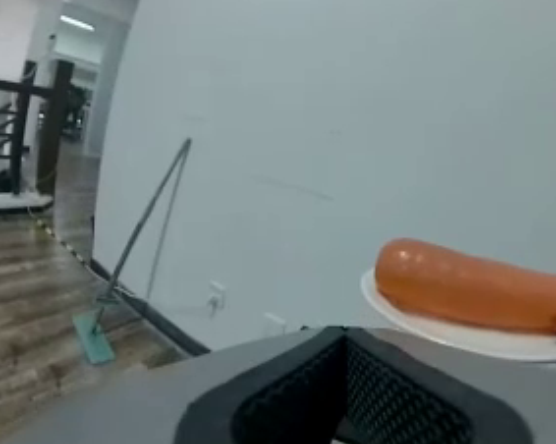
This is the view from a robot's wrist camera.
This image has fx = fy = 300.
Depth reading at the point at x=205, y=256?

Around 120.7 centimetres.

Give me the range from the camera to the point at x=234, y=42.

That's 103.8 centimetres.

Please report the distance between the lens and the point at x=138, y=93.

It's about 136.5 centimetres away.

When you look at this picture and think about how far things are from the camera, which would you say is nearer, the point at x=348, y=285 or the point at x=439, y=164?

The point at x=439, y=164 is closer.

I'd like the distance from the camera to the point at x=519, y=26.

54.1 centimetres from the camera.

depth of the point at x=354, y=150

Roughly 84.5 centimetres.

